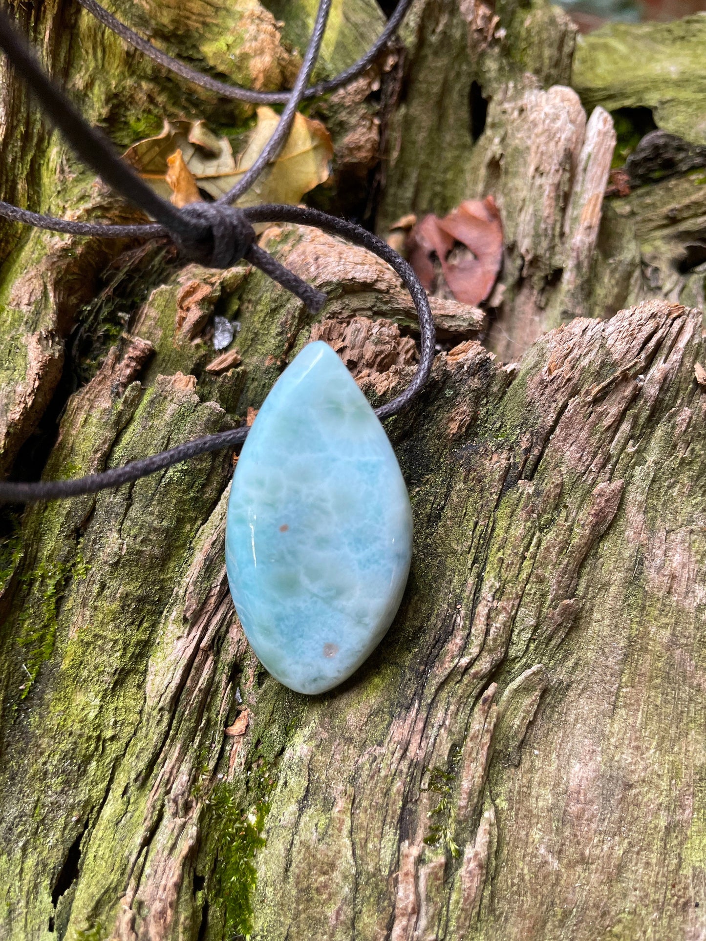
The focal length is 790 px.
Question: How far off is the larimar pendant @ [316, 528] from the knot in cord @ [216, 234]? Use cm. Reply in plain English.
Answer: The distance is about 3.1 centimeters.

Question: Tell me the distance from the viewpoint to the larimar pendant. Use cm. Reply in plain English.
Answer: It's roughly 8.1 centimeters from the lens.

Question: For the log: distance between the yellow dried leaf @ [224, 166] and point [667, 655]? Use cm. Reply in plain English.
Answer: The distance is about 8.2 centimeters.

Question: From where this photo was taken, how far away is the knot in cord? Use cm. Reply in plain English.
Answer: Estimated at 7.7 centimeters.

Question: hey which is further back, point [336, 523] or the yellow dried leaf @ [224, 166]
Reply in plain English.
Answer: The more distant is the yellow dried leaf @ [224, 166].

Question: Distance of point [687, 411] from camera < 6 centimeters? Reply YES or NO.
Answer: NO

